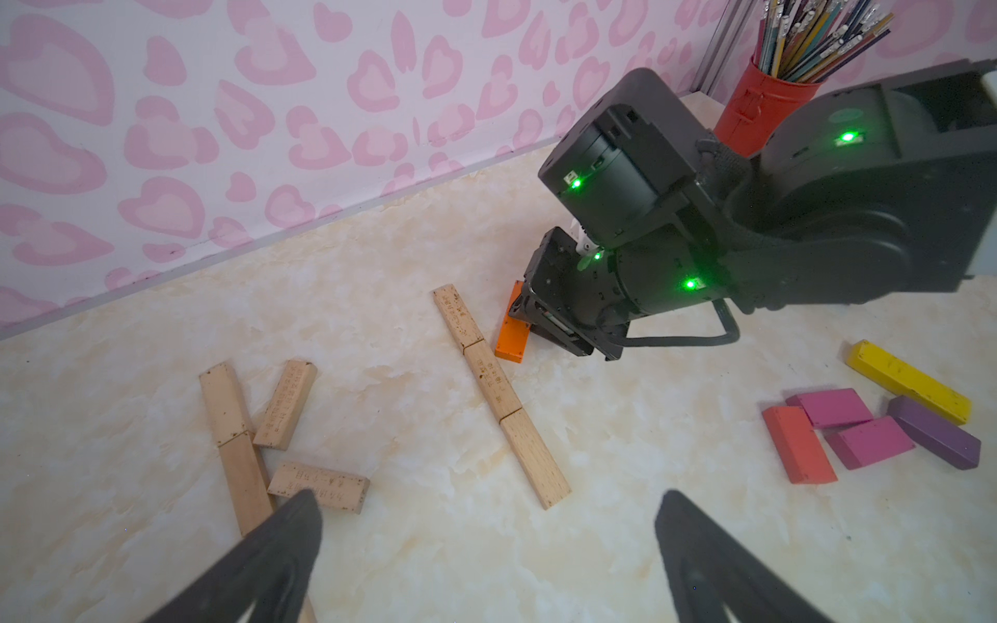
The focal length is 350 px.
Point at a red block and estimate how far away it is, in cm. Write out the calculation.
Location: (797, 444)
Endpoints: (779, 455), (817, 438)
Apparent span = √((817 - 779)² + (455 - 438)²) = 42 px
Physical span ≈ 3.5 cm
Depth = focal length × physical span / apparent span = 350 × 3.5 / 42 = 29.2 cm
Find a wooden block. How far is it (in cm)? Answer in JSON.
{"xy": [292, 390], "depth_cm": 32.4}
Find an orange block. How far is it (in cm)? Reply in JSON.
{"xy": [514, 334], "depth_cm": 36.1}
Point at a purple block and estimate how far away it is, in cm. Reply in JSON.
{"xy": [836, 407], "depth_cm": 32.3}
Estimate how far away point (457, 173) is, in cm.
53.0
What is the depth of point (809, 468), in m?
0.295
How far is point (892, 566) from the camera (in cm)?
27.1
